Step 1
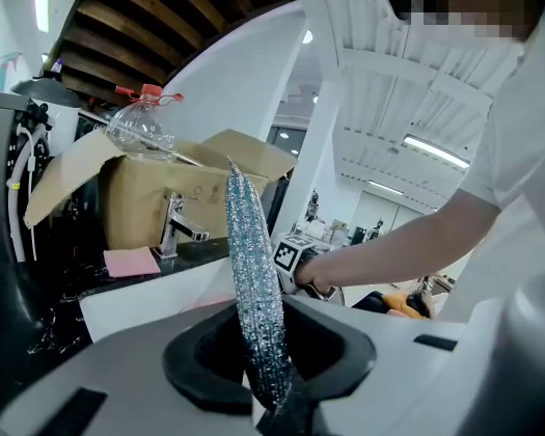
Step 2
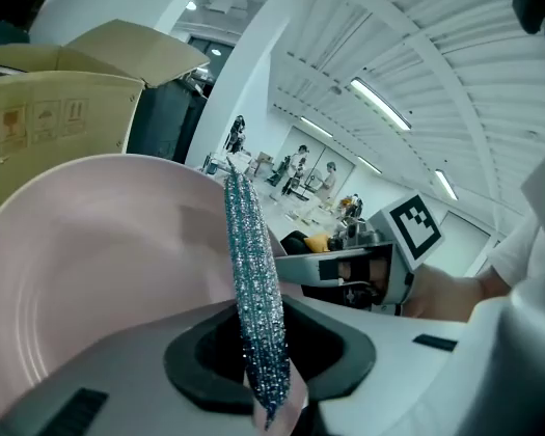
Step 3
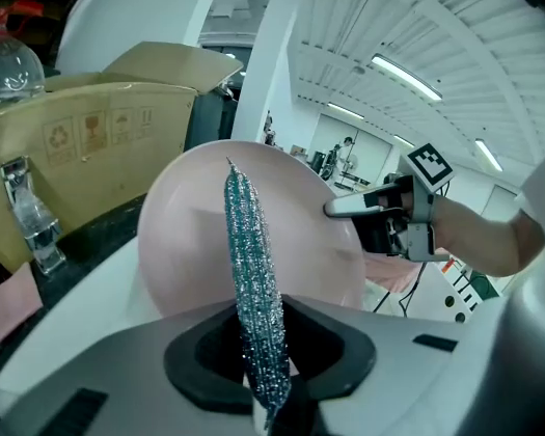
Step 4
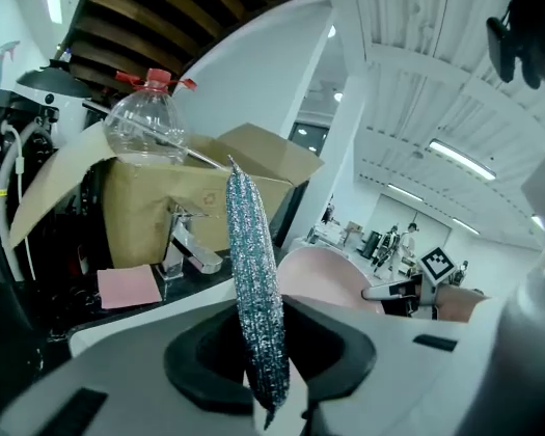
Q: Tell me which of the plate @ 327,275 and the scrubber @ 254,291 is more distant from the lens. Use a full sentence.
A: Looking at the plate @ 327,275 and the scrubber @ 254,291, the one further back is the plate.
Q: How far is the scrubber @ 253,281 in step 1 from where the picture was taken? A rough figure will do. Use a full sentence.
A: The scrubber @ 253,281 in step 1 lies at roughly 71 mm from the camera.
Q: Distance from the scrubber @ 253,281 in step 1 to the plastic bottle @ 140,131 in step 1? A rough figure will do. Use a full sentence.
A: From the plastic bottle @ 140,131 in step 1 to the scrubber @ 253,281 in step 1 it is 505 mm.
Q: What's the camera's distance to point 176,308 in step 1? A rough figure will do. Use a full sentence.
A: The camera sees point 176,308 in step 1 at a depth of 230 mm.
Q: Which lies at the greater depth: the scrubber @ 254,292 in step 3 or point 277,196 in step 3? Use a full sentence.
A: Seen from the camera, of the scrubber @ 254,292 in step 3 and point 277,196 in step 3 the further one is point 277,196 in step 3.
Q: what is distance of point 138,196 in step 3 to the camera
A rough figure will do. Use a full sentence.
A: Point 138,196 in step 3 has a depth from the camera of 324 mm.
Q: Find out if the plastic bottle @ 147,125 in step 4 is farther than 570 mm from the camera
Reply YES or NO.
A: NO
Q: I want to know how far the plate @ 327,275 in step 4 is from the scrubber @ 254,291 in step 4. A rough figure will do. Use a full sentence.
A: Between the plate @ 327,275 in step 4 and the scrubber @ 254,291 in step 4, the distance is 288 mm.
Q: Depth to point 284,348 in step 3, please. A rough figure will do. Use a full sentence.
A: The estimated depth of point 284,348 in step 3 from the camera is 70 mm.
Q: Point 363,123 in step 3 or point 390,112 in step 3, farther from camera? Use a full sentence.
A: Of point 363,123 in step 3 and point 390,112 in step 3, the one farther from the camera is point 363,123 in step 3.
